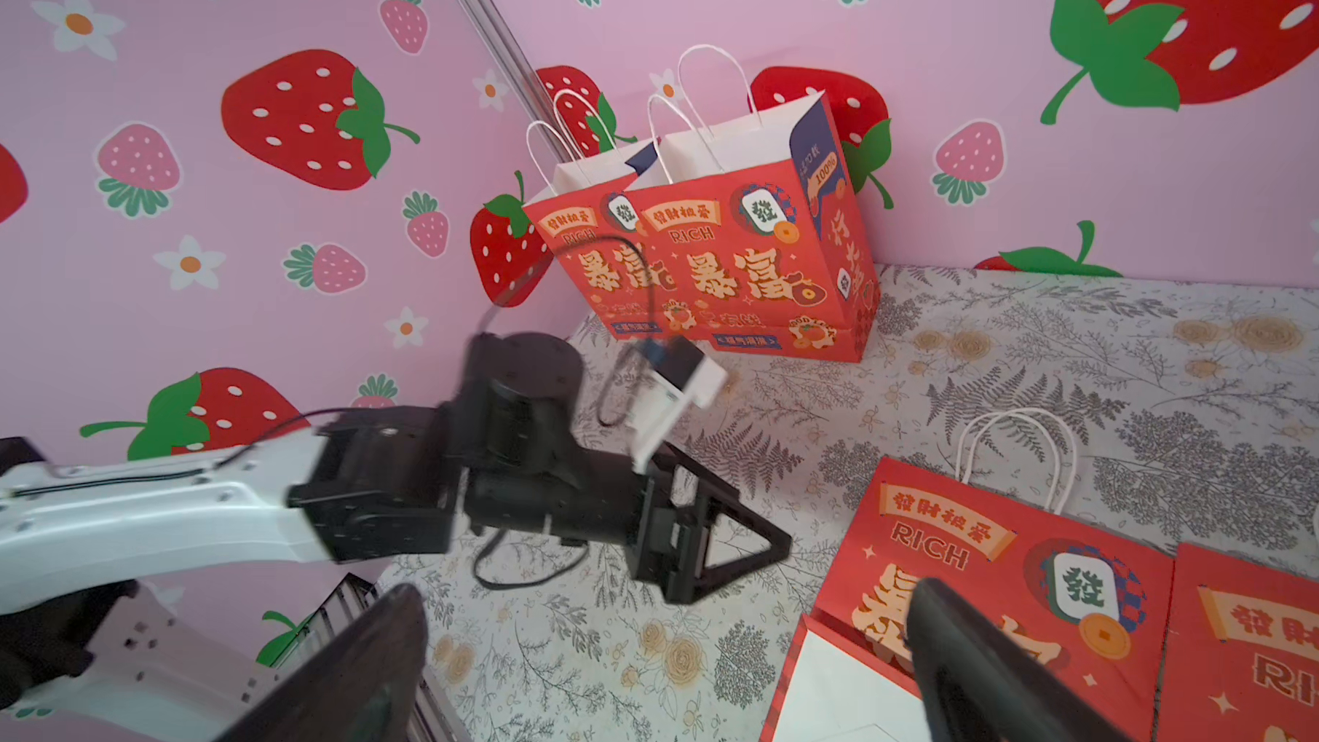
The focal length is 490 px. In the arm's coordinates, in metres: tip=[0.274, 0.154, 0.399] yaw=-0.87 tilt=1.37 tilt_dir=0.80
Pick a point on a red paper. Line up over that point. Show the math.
Red paper: pixel (1062, 583)
Where the gripper would land: below the picture
Error right in the picture ≈ 0.151 m
Error up in the picture ≈ 0.137 m
Picture right, in the arm's axes = (cos(yaw), sin(yaw)) = (cos(-0.87), sin(-0.87)) = (0.645, -0.764)
Picture up, in the arm's axes = (-sin(yaw), cos(yaw)) = (0.764, 0.645)
Move = error right * picture right + error up * picture up = 0.151 * (0.645, -0.764) + 0.137 * (0.764, 0.645) = (0.202, -0.027) m
Goal = tip + move = (0.274, 0.154) + (0.202, -0.027) = (0.476, 0.127) m
Distance to move = sqrt(0.202^2 + (-0.027)^2) = 0.204 m
Already lined up (within 0.02 m)? 0.204 >= 0.02, so no
